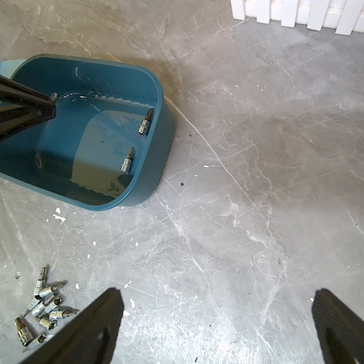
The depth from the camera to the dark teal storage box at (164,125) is 25 cm.
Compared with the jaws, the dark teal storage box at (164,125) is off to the left.
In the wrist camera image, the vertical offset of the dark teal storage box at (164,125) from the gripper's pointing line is 3 cm up.
